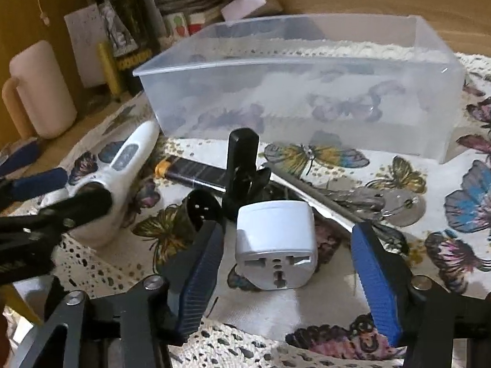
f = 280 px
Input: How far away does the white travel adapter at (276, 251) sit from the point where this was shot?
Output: 11.2 cm
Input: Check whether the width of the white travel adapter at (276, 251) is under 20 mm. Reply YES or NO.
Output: NO
